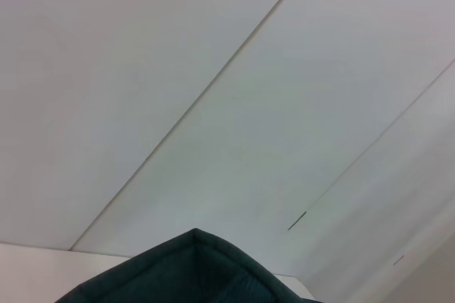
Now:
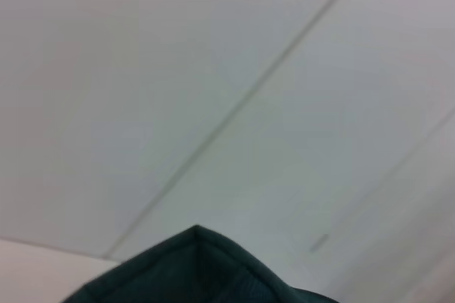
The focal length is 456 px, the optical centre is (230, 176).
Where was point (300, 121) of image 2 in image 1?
[269, 92]
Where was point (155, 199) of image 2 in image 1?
[118, 182]
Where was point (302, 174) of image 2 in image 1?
[275, 148]
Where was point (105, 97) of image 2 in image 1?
[50, 74]
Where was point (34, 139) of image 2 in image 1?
out of view
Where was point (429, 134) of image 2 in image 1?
[404, 101]
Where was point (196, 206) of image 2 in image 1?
[163, 187]
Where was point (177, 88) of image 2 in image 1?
[131, 62]
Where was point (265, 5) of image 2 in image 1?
out of view
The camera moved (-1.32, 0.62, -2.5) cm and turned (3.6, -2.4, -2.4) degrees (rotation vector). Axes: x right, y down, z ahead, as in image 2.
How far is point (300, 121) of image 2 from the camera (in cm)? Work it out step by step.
Match in image 1: (269, 92)
Lens distortion: small
With the camera's turn undone = (269, 92) rotated by (-3.6, 2.4, 2.4) degrees = (291, 123)
Disparity in x = 291 - 300 = -9 px, too small to triangulate
Depth by eye: about 50.4 cm
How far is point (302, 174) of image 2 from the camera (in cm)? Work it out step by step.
Match in image 1: (275, 148)
Lens distortion: small
With the camera's turn undone = (275, 148) rotated by (-3.6, 2.4, 2.4) degrees = (295, 179)
Disparity in x = 295 - 302 = -7 px, too small to triangulate
Depth by eye: about 57.7 cm
